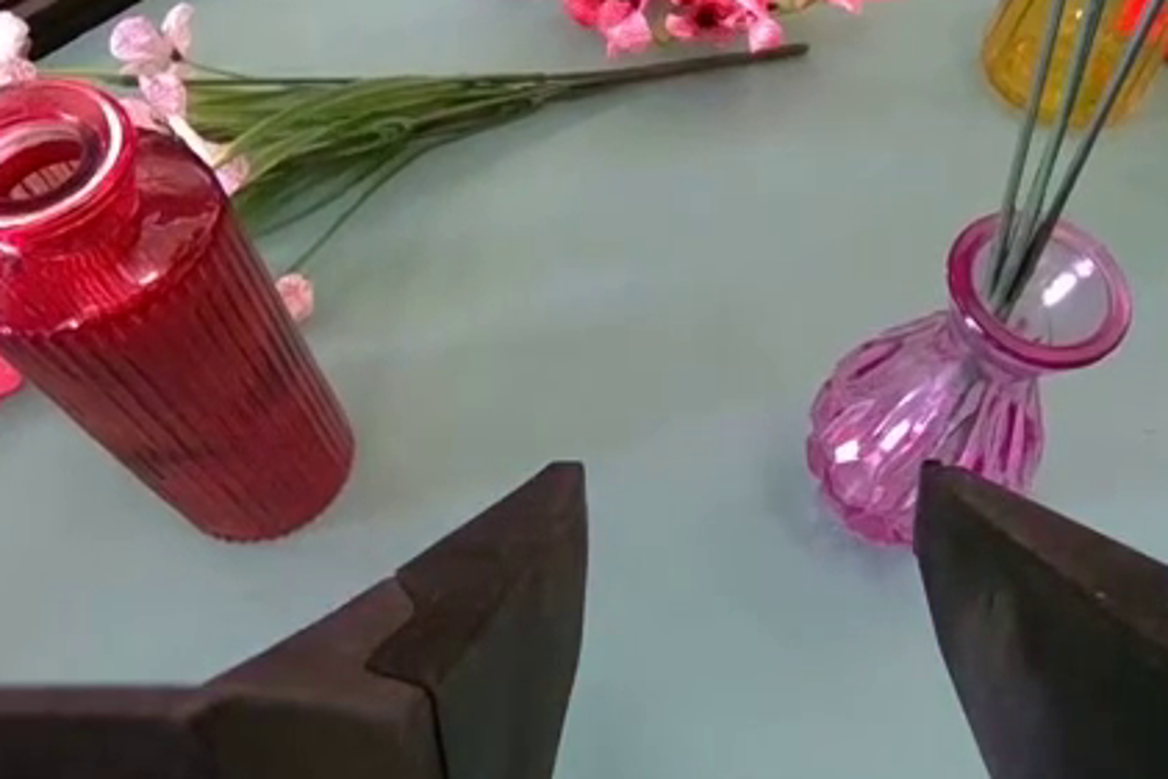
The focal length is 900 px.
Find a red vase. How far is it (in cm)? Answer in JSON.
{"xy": [117, 295], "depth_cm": 16.2}
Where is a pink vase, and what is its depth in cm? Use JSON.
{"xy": [975, 378], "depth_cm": 19.4}
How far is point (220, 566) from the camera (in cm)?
24.6
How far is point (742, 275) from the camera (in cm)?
30.7
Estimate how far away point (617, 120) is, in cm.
33.8
